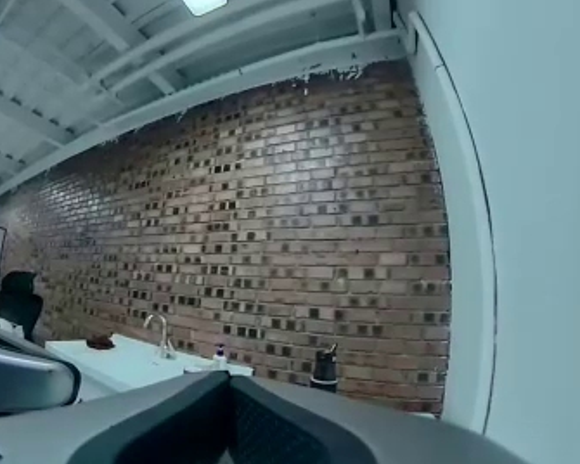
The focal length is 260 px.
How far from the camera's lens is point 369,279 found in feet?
3.67

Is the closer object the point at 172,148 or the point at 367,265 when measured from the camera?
the point at 367,265

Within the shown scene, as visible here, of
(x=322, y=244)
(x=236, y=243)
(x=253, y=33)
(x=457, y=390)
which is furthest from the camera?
(x=253, y=33)

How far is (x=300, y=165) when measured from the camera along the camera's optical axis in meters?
1.35

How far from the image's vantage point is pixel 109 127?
6.512 ft

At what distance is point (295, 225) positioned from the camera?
1.27 meters

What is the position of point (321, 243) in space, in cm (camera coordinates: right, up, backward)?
(14.4, -5.1, -121.9)

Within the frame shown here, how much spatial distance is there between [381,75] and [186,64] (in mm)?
1475

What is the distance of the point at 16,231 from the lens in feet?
7.69

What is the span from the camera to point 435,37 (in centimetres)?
87.9

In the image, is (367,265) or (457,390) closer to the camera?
(457,390)

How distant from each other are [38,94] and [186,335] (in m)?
2.81

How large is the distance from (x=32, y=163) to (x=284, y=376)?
4589mm

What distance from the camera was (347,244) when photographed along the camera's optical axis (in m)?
1.18

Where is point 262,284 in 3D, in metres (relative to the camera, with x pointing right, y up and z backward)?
(-0.130, -0.255, -1.242)

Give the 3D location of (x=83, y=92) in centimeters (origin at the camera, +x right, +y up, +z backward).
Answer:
(-190.7, 140.0, -188.9)

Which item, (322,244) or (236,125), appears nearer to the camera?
(322,244)

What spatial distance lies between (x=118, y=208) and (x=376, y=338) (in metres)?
1.87

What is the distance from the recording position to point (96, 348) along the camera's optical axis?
1.14 m

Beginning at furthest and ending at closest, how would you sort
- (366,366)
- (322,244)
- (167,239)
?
(167,239) → (322,244) → (366,366)

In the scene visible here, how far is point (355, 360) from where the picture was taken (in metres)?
1.04

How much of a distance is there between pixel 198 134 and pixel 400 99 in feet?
4.03

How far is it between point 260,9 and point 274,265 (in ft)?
4.89
